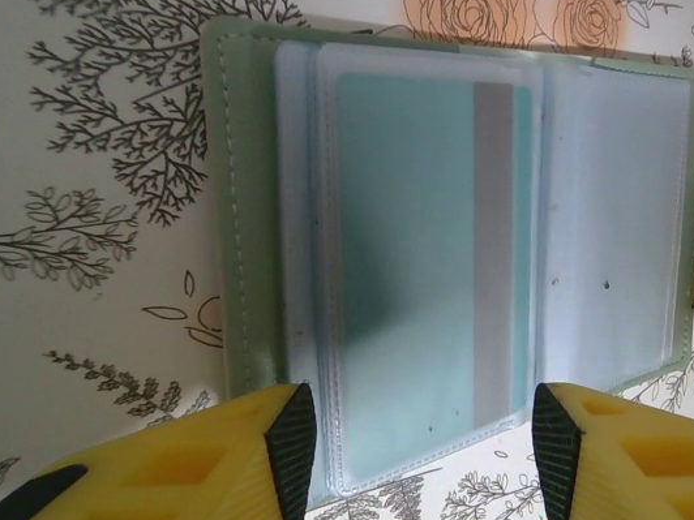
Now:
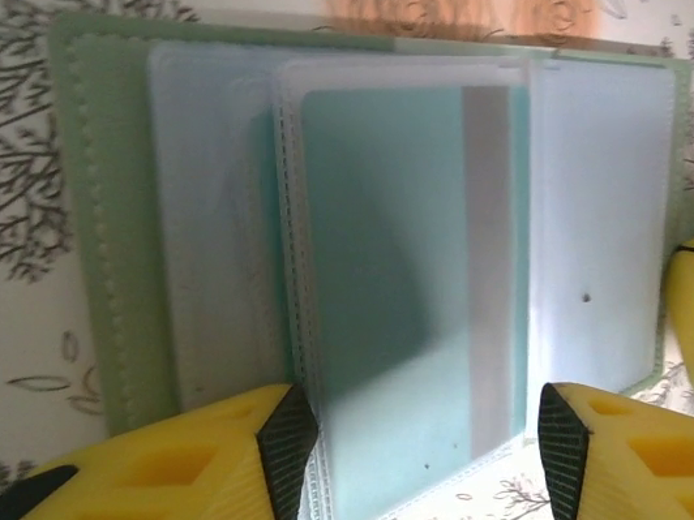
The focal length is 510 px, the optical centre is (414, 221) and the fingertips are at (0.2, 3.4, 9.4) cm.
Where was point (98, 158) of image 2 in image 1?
[235, 132]
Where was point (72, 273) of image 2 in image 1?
[195, 220]
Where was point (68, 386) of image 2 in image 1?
[185, 317]
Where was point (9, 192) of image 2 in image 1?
[153, 150]
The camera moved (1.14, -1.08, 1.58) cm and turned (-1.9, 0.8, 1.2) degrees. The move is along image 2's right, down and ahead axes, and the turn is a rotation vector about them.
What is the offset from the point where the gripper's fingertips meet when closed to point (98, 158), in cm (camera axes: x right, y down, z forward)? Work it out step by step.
Match in image 1: (235, 132)
Lens distortion: small
With the camera's turn undone = (235, 132) rotated by (1.9, -0.8, -1.2) degrees = (224, 118)
Disparity in x = 224 - 98 = 126 px
Pixels from centre = 224 - 414 = -190 px
Depth = (focal length × move right - pixels from centre × move ahead) / disparity = (510 × 1.14 - (-190) × 1.58) / 126 = (581.4 - (-300.2)) / 126 = 881.6 / 126 = 7.0 cm
Right of the camera = (x - centre x) × depth / focal length = (98 - 414) × 7.0 / 510 = -4.3 cm
Down from the camera = (y - centre y) × depth / focal length = (158 - 221) × 7.0 / 510 = -0.9 cm
From the fingertips = (right, down, depth) - fingertips = (-4.3, -0.9, 7.0) - (0.2, 3.4, 9.4) = (-4.5, -4.3, -2.4) cm
If I closed now, would that point be between the fingertips? no
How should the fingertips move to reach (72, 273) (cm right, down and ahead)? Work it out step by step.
Match in image 1: (195, 220)
Lens distortion: small
With the camera's turn undone = (195, 220) rotated by (1.9, -0.8, -1.2) degrees = (186, 208)
Disparity in x = 186 - 72 = 114 px
Pixels from centre = 186 - 414 = -228 px
Depth = (focal length × move right - pixels from centre × move ahead) / disparity = (510 × 1.14 - (-228) × 1.58) / 114 = (581.4 - (-360.24)) / 114 = 941.64 / 114 = 8.3 cm
Right of the camera = (x - centre x) × depth / focal length = (72 - 414) × 8.3 / 510 = -5.6 cm
Down from the camera = (y - centre y) × depth / focal length = (273 - 221) × 8.3 / 510 = 0.8 cm
From the fingertips = (right, down, depth) - fingertips = (-5.6, 0.8, 8.3) - (0.2, 3.4, 9.4) = (-5.8, -2.6, -1.1) cm
If I closed now, would that point be between the fingertips? no
